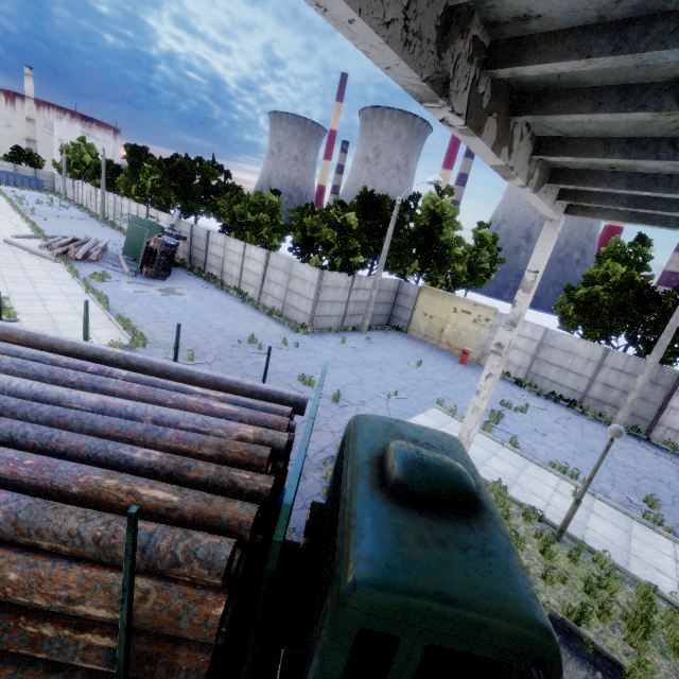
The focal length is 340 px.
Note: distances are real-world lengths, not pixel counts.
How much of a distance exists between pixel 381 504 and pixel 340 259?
65.1 feet

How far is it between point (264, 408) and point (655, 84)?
5777 millimetres

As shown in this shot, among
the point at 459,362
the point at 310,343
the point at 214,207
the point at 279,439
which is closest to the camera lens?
the point at 279,439

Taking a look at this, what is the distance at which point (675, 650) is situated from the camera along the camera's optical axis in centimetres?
663

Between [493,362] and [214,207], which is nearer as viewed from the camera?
[493,362]

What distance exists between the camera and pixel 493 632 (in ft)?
8.45

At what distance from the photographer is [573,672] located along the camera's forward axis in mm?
5887

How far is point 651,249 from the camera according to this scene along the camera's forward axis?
1085 inches

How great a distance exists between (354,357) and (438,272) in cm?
1446

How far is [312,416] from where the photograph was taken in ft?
10.9

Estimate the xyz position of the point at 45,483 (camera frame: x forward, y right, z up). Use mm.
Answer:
(2871, -2490, -1216)

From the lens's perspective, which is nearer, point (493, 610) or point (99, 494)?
point (493, 610)

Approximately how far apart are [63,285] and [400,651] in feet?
73.6

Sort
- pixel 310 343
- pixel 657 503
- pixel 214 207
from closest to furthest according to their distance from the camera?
pixel 657 503 < pixel 310 343 < pixel 214 207

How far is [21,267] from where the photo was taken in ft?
63.6

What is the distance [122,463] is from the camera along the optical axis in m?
3.28

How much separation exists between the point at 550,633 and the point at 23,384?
579 cm

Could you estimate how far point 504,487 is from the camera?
9.71 meters

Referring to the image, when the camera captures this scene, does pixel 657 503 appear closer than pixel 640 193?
No

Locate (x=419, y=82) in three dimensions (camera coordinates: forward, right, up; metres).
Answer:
(3.17, 0.75, 2.40)

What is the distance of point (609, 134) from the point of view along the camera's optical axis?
187 inches

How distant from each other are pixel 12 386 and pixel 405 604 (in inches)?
188

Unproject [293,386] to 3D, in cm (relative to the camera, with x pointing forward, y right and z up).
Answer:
(1340, -182, -186)
